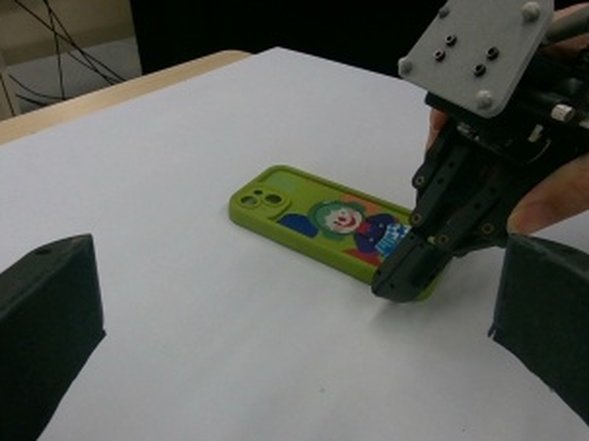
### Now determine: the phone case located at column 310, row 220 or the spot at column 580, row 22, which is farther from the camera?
The phone case located at column 310, row 220.

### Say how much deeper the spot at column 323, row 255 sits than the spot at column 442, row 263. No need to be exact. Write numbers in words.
Five centimetres.

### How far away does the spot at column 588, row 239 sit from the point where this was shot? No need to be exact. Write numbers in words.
Thirty-three centimetres.

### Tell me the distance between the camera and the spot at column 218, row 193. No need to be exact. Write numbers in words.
Thirty-four centimetres.

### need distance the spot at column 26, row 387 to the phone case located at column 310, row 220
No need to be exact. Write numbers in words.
Twenty-four centimetres.

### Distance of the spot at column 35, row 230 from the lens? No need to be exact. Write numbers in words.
Twenty-eight centimetres.

